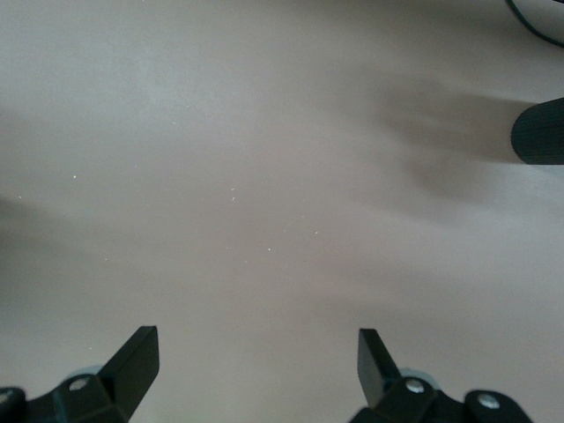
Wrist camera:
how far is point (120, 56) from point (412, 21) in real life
18.1 inches
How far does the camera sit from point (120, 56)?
21.1 inches
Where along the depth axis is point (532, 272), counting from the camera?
22.5 inches
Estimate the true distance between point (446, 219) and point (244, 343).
16.0 inches
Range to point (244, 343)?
23.7 inches
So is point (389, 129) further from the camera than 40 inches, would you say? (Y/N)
N
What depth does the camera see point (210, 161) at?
21.9 inches
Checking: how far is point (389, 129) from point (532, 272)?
13.6 inches
